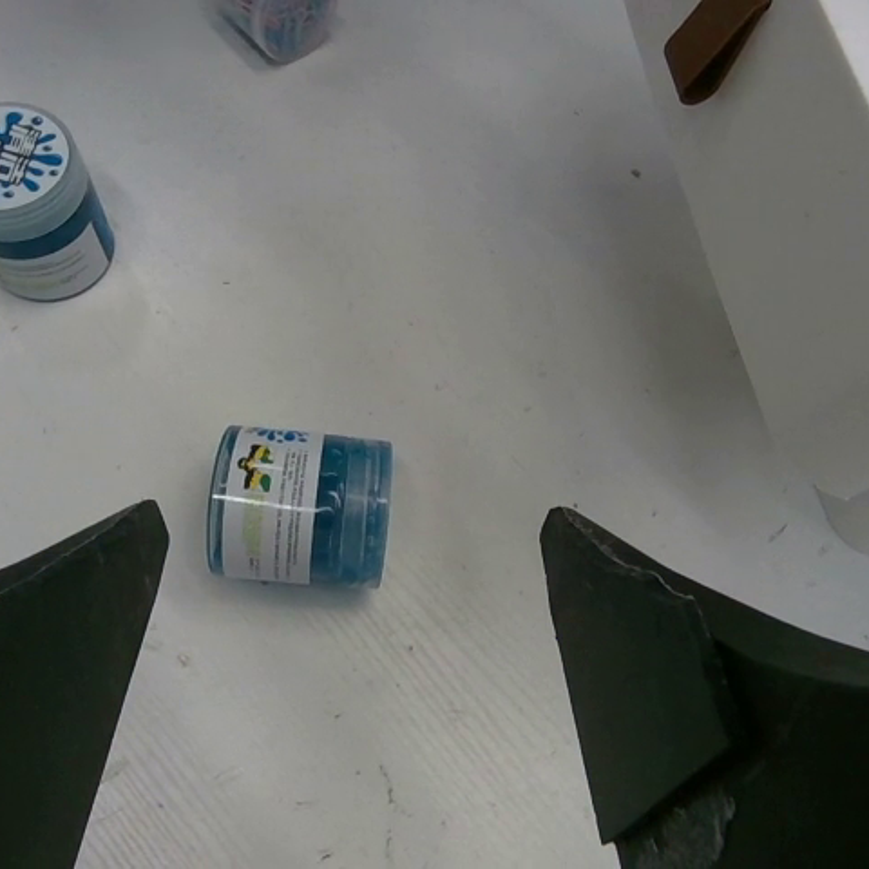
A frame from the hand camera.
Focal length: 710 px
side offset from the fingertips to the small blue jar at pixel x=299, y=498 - 26 millimetres to the left
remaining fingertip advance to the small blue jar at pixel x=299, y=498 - 76 millimetres
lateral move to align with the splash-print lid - 160 millimetres to the left
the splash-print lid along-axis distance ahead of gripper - 206 millimetres
